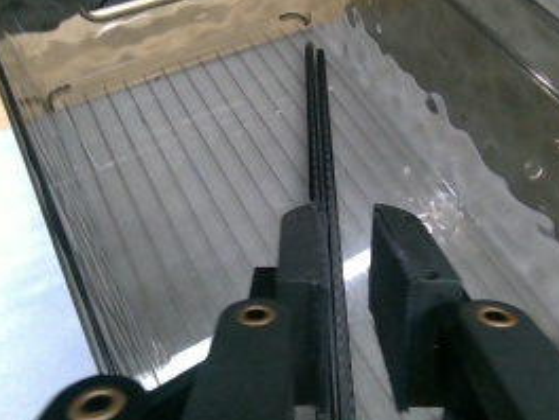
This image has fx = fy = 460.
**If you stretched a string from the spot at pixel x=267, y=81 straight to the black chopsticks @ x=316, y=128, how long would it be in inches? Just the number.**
1.7

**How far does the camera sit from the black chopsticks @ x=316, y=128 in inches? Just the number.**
9.1

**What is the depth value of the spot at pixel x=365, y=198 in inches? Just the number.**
8.3

